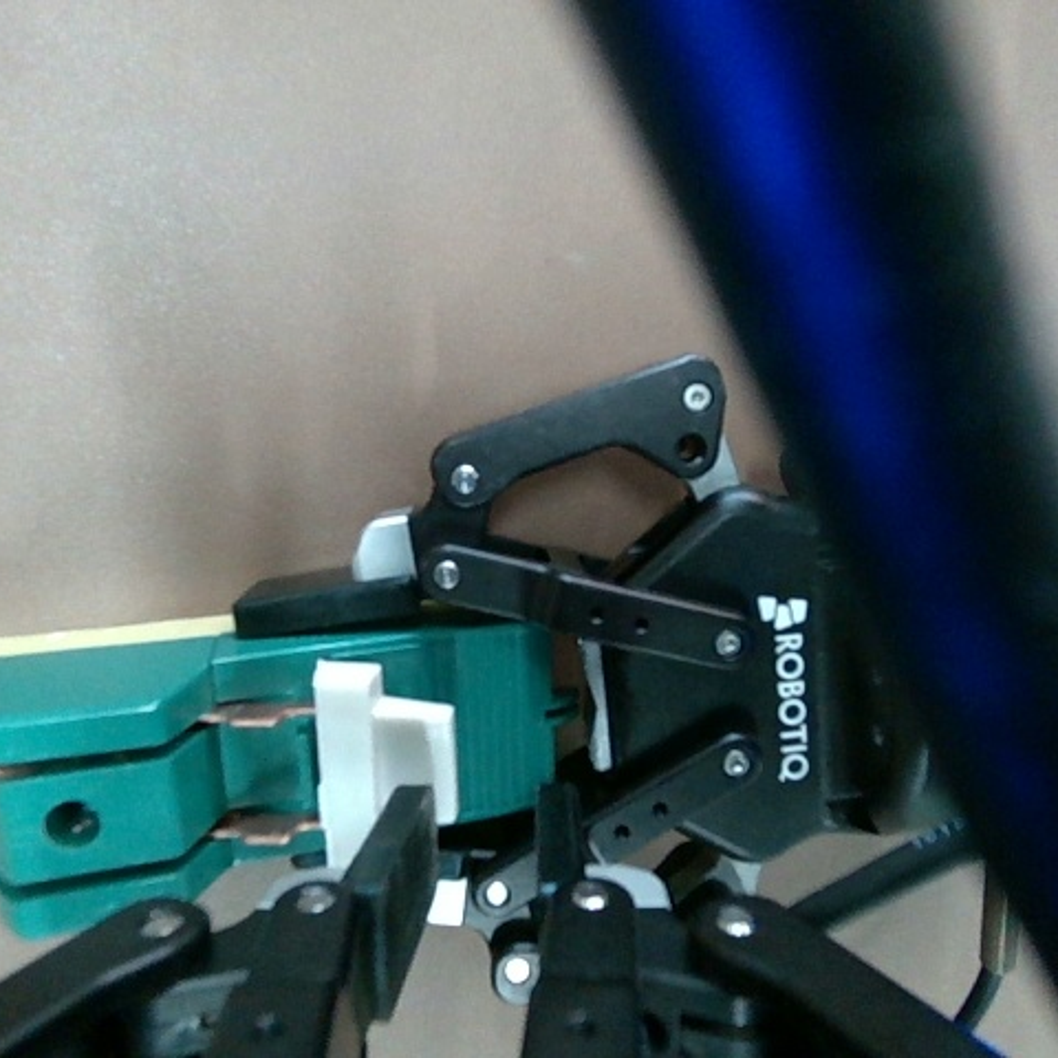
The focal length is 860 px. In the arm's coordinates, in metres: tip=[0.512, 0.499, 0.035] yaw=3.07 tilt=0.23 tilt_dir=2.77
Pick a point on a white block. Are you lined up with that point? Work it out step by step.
White block: at (373, 759)
Spot straight below the gripper: (466, 804)
Gap right in the image: about -0.019 m
Gap up in the image: about 0.017 m
Image right, in the arm's axes = (cos(yaw), sin(yaw)) = (cos(3.07), sin(3.07)) = (-0.997, 0.072)
Image up, in the arm's axes = (-sin(yaw), cos(yaw)) = (-0.072, -0.997)
Move = gap right * image right + gap up * image up = -0.019 * (-0.997, 0.072) + 0.017 * (-0.072, -0.997) = (0.018, -0.018) m
Goal = tip + move = (0.512, 0.499) + (0.018, -0.018) = (0.530, 0.481) m
Length of the move = sqrt(0.018^2 + (-0.018)^2) = 0.025 m
Lined up (within 0.02 m)? 0.025 >= 0.02, so no
